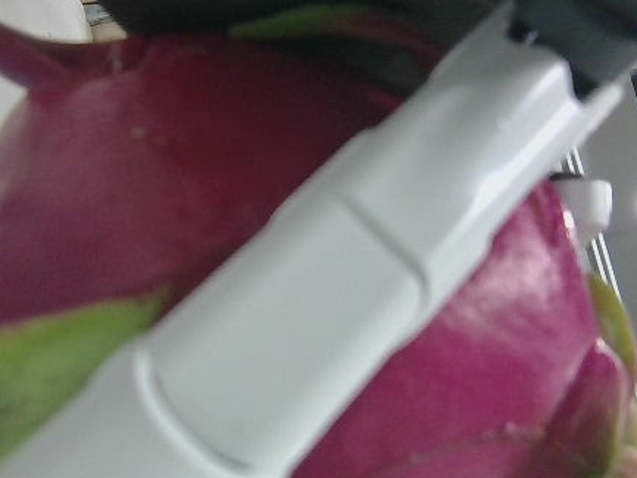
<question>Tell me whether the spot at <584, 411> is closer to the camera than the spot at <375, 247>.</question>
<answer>no</answer>
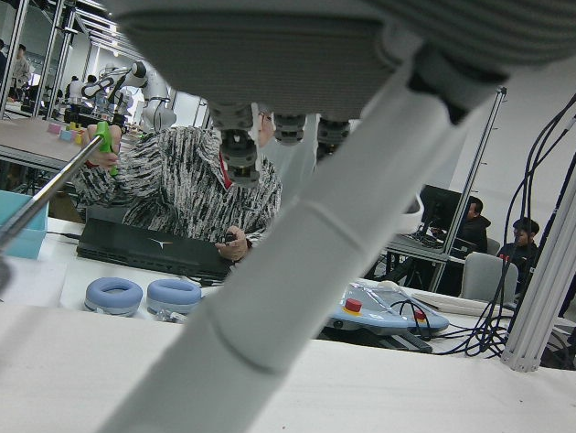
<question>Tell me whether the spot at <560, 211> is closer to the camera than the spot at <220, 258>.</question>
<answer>yes</answer>
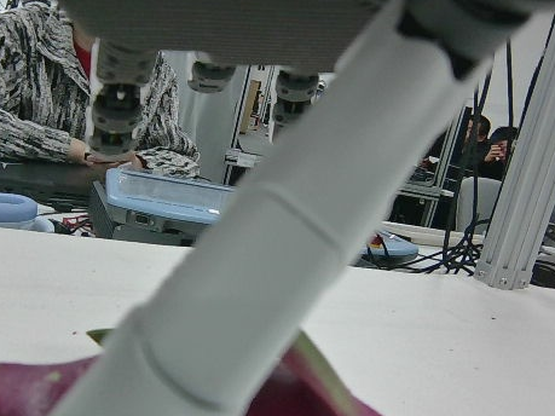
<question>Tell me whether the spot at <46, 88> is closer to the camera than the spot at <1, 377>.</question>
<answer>no</answer>
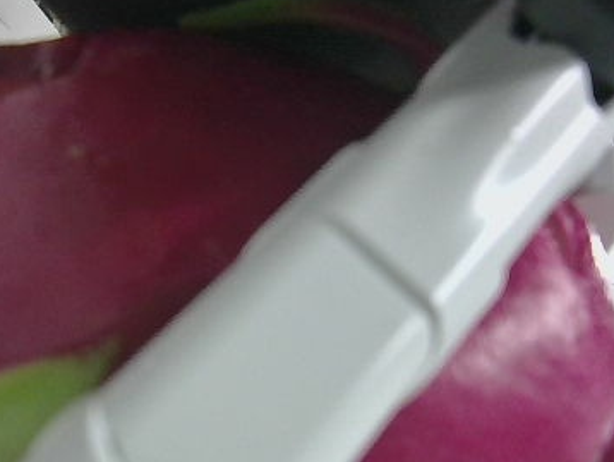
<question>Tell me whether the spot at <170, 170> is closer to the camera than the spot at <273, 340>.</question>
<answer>no</answer>
